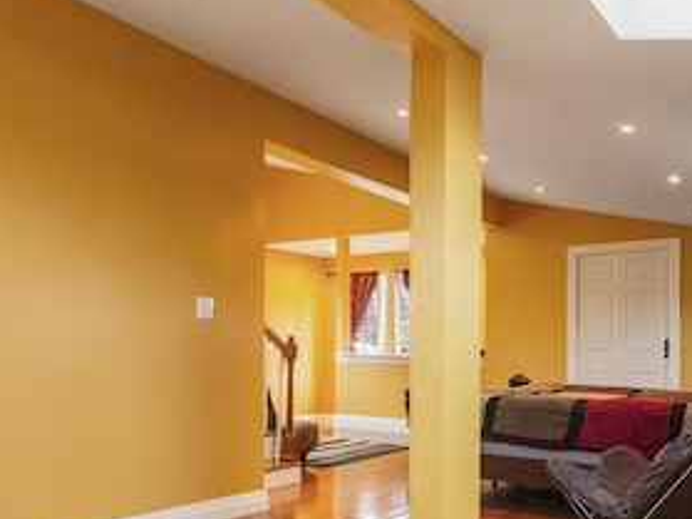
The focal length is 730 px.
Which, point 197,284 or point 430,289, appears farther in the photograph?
point 197,284

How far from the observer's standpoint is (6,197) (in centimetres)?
327

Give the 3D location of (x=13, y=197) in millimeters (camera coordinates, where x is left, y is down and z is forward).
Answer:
(1517, -270, 3298)

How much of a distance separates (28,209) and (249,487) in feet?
7.10

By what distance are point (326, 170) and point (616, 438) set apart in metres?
2.68

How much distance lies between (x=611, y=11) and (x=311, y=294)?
737 centimetres

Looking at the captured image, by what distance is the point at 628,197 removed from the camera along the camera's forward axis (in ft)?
20.1

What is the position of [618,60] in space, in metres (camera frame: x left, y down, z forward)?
(-1.06, -0.75, 3.03)

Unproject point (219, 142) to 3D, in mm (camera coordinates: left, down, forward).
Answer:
(766, -674, 4443)

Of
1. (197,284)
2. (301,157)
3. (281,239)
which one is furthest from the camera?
(281,239)

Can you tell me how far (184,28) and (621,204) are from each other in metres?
4.25

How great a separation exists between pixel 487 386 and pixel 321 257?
3.08 m

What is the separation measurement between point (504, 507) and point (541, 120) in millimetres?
2493

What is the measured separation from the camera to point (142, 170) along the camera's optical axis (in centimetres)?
394

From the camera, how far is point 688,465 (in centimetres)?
286

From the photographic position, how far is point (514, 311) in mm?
8006

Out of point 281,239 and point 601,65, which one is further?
point 281,239

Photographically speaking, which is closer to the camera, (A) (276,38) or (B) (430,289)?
(B) (430,289)

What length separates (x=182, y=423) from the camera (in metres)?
4.01

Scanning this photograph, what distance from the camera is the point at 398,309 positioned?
940 cm

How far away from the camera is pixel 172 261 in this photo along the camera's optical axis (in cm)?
407

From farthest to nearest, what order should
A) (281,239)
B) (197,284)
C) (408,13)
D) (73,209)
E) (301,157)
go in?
(281,239) > (301,157) > (197,284) > (73,209) > (408,13)

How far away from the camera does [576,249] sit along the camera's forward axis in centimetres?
772
